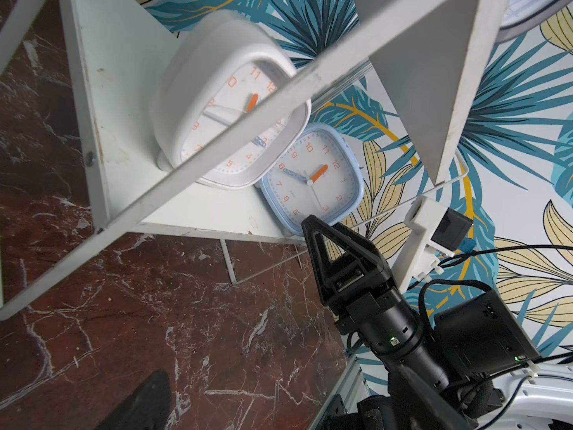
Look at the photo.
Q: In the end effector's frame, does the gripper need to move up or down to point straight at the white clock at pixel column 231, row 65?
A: up
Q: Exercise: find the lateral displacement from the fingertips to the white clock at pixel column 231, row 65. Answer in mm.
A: 25mm to the left
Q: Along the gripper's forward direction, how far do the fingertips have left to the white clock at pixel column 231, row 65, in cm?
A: 8.7cm
